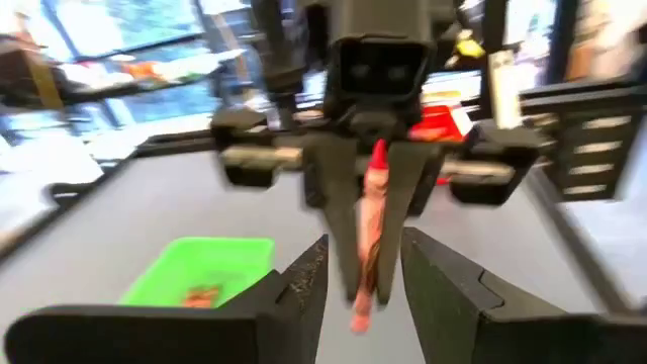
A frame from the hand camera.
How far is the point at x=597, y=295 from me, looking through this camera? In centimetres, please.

26.6 cm

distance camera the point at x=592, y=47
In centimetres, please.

225.4 cm

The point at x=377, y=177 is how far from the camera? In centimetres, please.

15.0 cm

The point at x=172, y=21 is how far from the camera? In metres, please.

3.127 m

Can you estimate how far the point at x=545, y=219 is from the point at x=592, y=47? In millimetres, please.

2695 mm

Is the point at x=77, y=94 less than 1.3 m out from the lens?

nope

